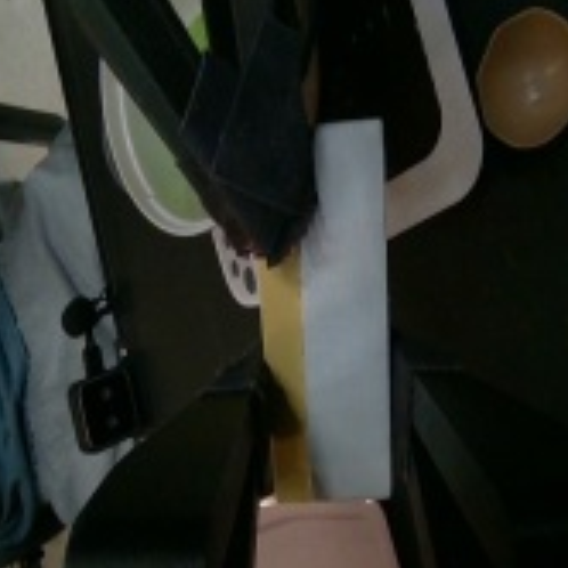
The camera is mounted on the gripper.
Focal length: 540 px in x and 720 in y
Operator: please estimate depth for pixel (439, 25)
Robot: It's about 24.4 cm away.
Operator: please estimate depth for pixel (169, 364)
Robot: It's about 40.0 cm away.
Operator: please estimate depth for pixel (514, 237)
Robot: It's about 26.0 cm away.
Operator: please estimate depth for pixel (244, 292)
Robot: It's about 33.2 cm away.
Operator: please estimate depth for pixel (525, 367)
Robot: It's about 26.4 cm away.
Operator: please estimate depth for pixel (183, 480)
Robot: It's about 8.2 cm away.
